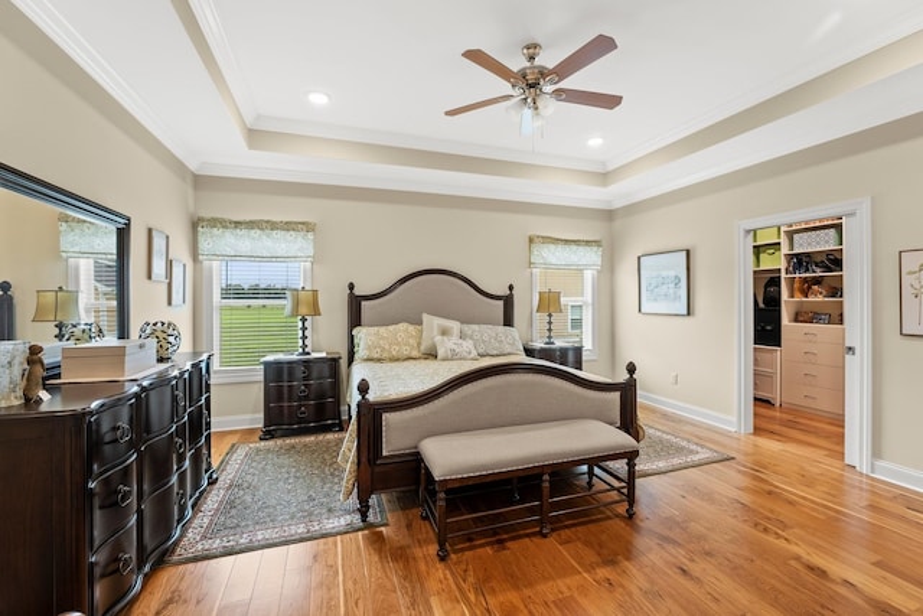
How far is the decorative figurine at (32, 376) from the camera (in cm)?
157.0
